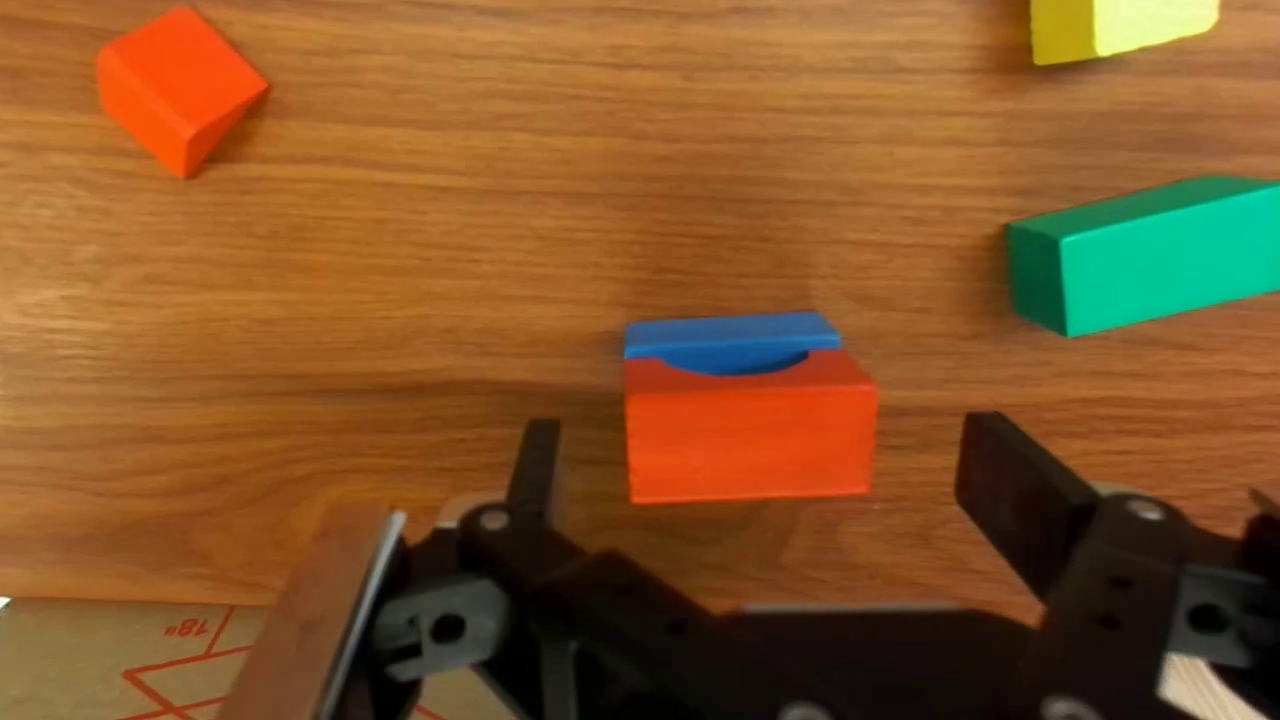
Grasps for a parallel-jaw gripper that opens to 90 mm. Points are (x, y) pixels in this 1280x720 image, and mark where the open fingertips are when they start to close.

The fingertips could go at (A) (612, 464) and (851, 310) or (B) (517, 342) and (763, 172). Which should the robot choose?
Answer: A

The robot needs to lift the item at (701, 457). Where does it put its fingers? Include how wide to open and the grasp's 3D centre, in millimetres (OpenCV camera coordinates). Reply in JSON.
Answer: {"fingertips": [[578, 403], [888, 406]], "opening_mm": 88, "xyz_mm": [26, 12, 207]}

